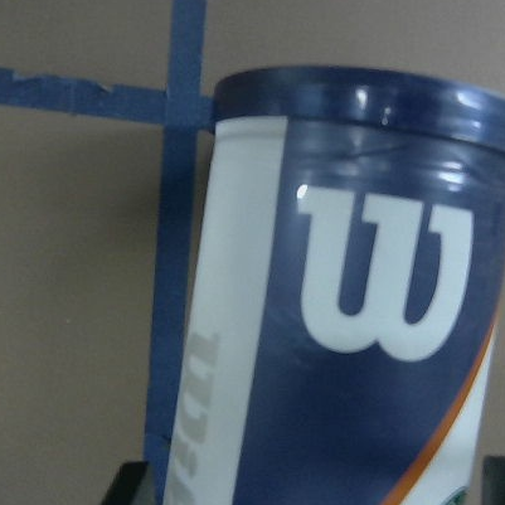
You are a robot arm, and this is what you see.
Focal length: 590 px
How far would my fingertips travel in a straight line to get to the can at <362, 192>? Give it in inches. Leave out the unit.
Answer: 3.5
